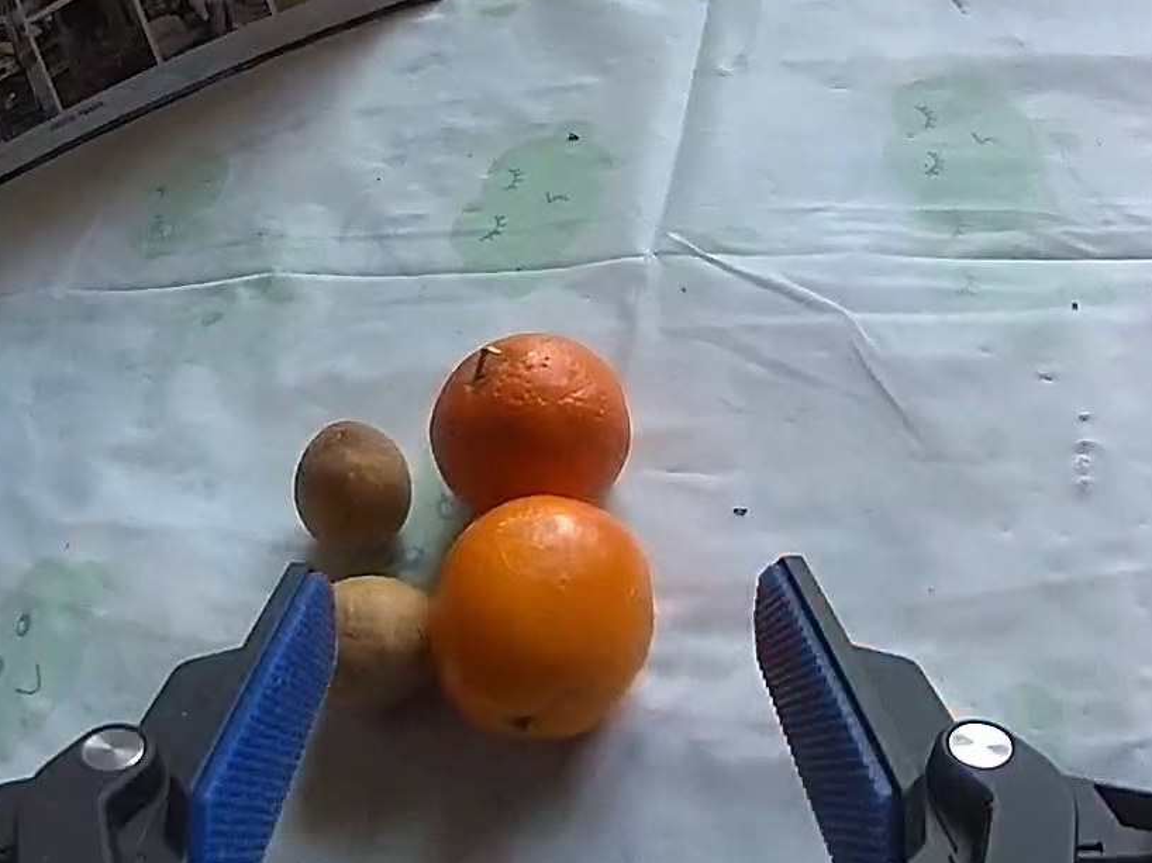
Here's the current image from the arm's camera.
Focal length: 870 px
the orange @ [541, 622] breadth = 1.4 inches.
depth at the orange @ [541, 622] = 5.0 inches.
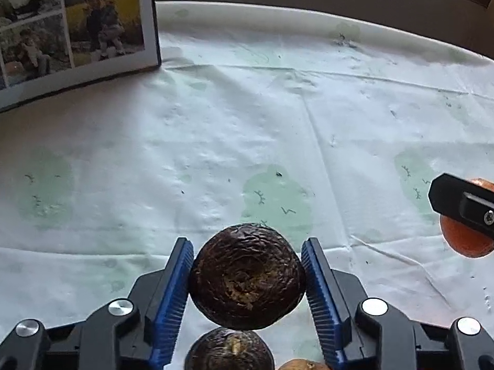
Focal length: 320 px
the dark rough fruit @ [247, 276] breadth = 1.5 inches.
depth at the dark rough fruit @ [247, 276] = 4.1 inches.
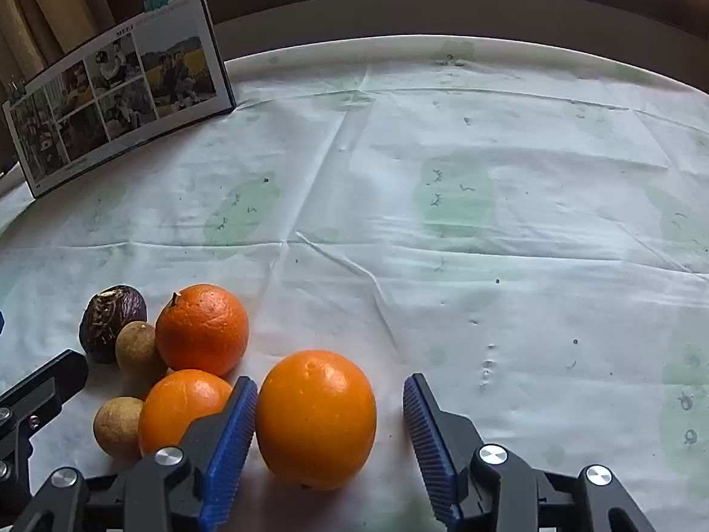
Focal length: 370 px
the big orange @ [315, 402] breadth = 1.4 inches.
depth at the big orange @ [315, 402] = 3.9 inches.
